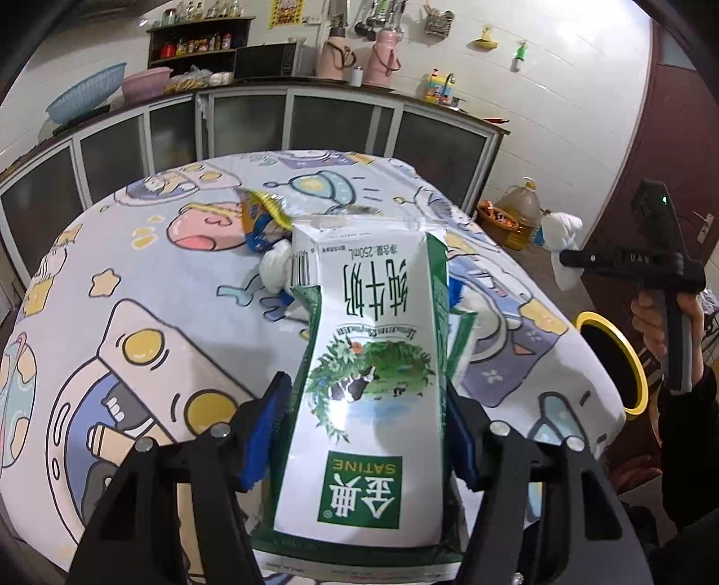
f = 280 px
Q1. The glossy printed milk carton and the surface at (500, 349): which one is nearer to the camera? Reply in plain English.
A1. That's the glossy printed milk carton.

Q2. Between the surface at (295, 145) and the surface at (134, 254), which is nearer the lens? Reply in plain English.
A2. Closer: the surface at (134, 254)

Q3. Next, the distance between the surface at (177, 263) and the surface at (179, 291). Roughly is fine. Reply in plain English.
A3. It's about 5 centimeters.

